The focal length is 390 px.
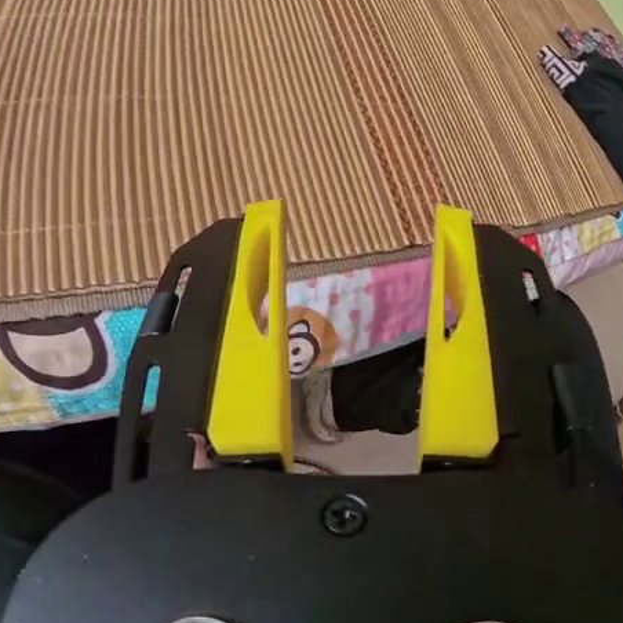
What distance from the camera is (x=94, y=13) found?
26.1 cm

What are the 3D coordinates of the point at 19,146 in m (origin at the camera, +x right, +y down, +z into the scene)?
(-0.218, -0.103, 0.225)

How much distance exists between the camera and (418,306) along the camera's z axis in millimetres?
344

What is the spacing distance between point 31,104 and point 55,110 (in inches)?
0.85

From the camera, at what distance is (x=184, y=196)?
0.277m

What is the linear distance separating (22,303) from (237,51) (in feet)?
0.939

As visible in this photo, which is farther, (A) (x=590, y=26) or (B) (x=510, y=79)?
(A) (x=590, y=26)

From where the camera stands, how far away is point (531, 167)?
43.4cm

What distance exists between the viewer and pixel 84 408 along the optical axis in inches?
10.36

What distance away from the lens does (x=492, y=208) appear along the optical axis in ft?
1.279

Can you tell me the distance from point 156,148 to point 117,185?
4.3 centimetres

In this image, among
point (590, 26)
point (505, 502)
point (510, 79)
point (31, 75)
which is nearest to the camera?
point (505, 502)

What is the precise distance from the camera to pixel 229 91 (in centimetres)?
30.5

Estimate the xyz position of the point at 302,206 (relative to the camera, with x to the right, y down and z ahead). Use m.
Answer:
(-0.008, -0.085, 0.309)

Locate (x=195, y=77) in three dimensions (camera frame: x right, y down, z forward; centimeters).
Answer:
(-10.9, -19.7, 29.4)

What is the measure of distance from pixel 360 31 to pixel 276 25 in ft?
0.353

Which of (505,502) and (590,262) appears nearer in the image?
(505,502)

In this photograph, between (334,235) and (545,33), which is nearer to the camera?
(334,235)

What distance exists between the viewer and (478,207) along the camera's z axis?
1.249 ft

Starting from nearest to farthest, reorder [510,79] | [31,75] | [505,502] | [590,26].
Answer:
[505,502], [31,75], [510,79], [590,26]

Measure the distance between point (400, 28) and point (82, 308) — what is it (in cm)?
46.9

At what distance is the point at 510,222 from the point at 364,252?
20.2 centimetres

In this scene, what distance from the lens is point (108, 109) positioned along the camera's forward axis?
26.1cm
